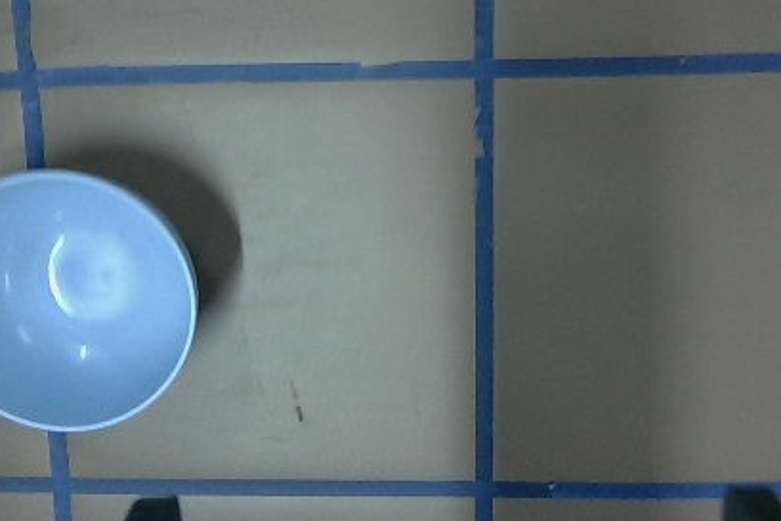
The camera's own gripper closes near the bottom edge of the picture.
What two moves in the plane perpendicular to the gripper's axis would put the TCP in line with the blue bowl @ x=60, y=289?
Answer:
0.191 m to the left; 0.032 m down
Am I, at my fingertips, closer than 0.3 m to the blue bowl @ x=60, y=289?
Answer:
no
